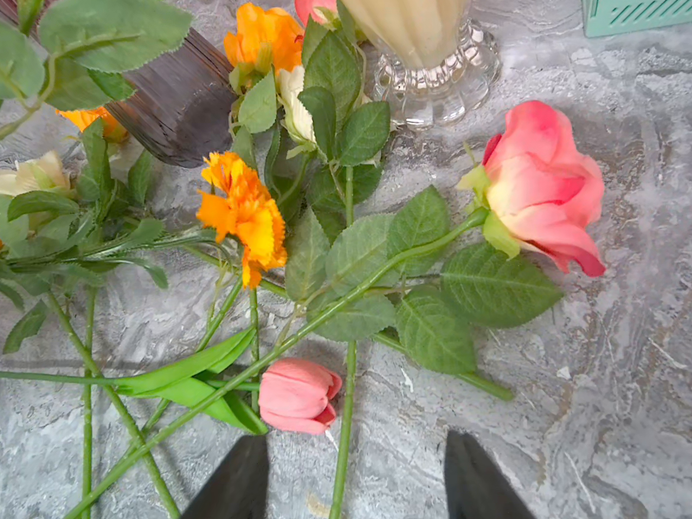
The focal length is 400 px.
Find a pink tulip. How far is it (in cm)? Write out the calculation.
Pixel: (300, 387)
Edge pixels: (260, 389), (329, 401)
Size in pixels = √((329 − 260)² + (401 − 389)²) = 70 px
Real size ≈ 4.0 cm
Depth = focal length × real size ÷ size in pixels = 400 × 4.0 ÷ 70 = 22.9 cm
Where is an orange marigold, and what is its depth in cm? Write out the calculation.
Pixel: (241, 214)
Edge pixels: (207, 166), (276, 267)
Size in pixels = √((276 − 207)² + (267 − 166)²) = 122 px
Real size ≈ 7.2 cm
Depth = focal length × real size ÷ size in pixels = 400 × 7.2 ÷ 122 = 23.6 cm
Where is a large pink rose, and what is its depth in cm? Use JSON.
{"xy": [544, 190], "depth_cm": 18.6}
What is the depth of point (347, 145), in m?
0.270
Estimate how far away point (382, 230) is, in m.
0.240
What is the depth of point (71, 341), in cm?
32.7
